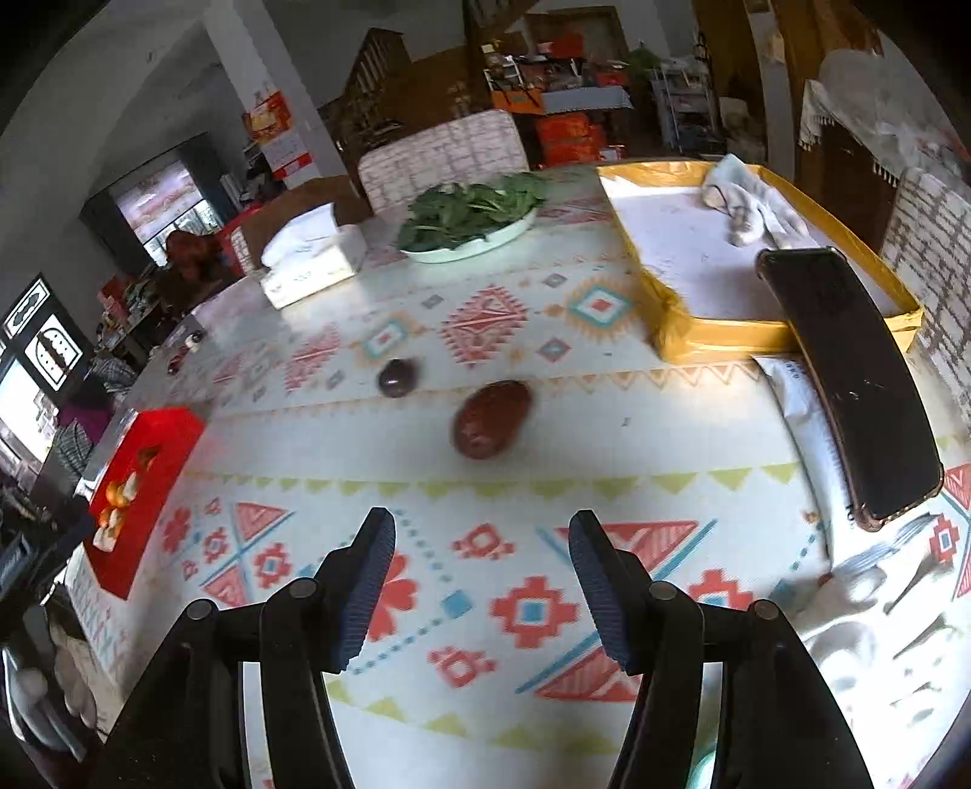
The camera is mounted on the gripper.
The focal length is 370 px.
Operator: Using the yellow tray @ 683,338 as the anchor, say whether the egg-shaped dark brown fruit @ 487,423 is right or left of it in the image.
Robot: left
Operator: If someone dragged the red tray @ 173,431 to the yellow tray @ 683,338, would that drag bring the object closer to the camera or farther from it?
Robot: closer
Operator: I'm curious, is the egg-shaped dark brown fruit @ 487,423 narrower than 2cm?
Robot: no
